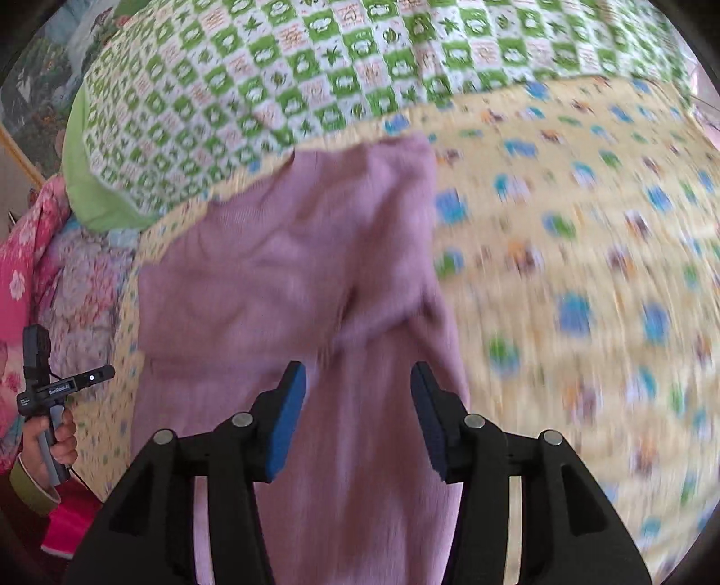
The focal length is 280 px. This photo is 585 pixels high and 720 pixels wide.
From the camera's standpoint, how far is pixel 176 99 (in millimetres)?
274

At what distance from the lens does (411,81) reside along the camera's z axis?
0.890 feet

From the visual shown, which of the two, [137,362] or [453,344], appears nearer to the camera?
[453,344]

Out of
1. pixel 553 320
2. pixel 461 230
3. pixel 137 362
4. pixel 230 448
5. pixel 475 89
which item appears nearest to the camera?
pixel 230 448

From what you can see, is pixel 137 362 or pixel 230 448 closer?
pixel 230 448

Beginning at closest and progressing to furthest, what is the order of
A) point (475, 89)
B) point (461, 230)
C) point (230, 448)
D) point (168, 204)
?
point (230, 448)
point (461, 230)
point (475, 89)
point (168, 204)

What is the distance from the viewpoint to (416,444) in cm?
15.2

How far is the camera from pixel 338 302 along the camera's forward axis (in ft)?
0.800

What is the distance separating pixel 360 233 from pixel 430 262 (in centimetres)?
6.9

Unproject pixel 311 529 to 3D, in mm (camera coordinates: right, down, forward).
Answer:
(-32, 164, 143)

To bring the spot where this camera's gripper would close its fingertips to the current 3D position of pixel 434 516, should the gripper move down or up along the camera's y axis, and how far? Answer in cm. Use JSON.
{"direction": "down", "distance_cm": 9.7}

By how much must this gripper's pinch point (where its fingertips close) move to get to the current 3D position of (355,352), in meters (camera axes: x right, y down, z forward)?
(-0.002, 0.005, 0.082)

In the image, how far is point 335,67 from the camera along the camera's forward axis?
0.264m

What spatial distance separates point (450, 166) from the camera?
23.6cm

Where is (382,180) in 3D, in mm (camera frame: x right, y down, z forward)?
(24, -106, 234)

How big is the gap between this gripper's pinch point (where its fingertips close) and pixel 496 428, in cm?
7.2

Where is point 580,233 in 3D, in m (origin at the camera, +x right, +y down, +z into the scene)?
(0.176, -0.051, 0.161)

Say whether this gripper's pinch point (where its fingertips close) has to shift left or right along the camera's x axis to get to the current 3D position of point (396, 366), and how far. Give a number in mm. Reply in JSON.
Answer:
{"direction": "right", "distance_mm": 26}

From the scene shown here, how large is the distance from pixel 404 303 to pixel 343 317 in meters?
0.057

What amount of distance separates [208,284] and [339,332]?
21.4 cm

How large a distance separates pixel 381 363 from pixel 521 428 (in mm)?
107

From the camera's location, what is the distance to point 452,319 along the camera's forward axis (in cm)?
18.8

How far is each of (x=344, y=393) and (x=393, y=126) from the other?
1.021 ft

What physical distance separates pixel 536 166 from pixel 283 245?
0.270 m

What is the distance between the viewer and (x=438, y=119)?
0.272m

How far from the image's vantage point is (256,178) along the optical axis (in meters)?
0.375

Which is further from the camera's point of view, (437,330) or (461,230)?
(461,230)
